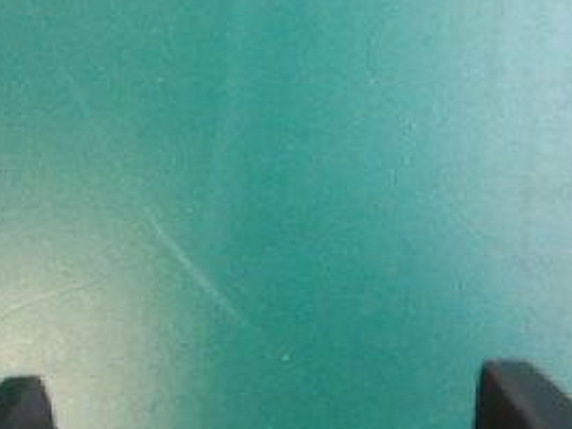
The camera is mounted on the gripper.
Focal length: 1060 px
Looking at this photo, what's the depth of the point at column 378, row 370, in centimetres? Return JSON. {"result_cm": 26.9}
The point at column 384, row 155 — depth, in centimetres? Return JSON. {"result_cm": 27.2}
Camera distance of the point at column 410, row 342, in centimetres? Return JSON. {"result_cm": 26.9}
